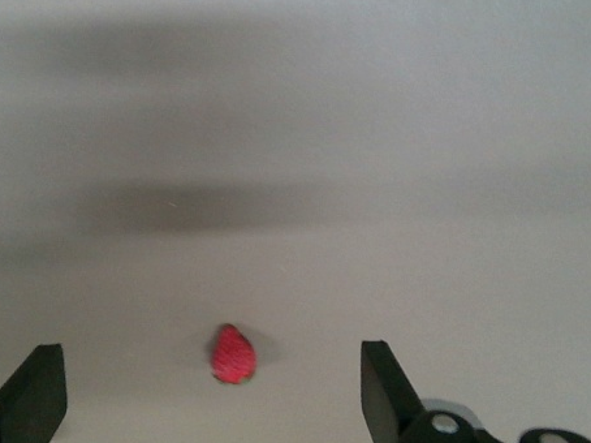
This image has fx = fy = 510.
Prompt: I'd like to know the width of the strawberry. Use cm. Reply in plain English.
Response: Around 3.3 cm, I'd say.

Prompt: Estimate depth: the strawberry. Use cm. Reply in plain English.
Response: I'd estimate 33.6 cm.

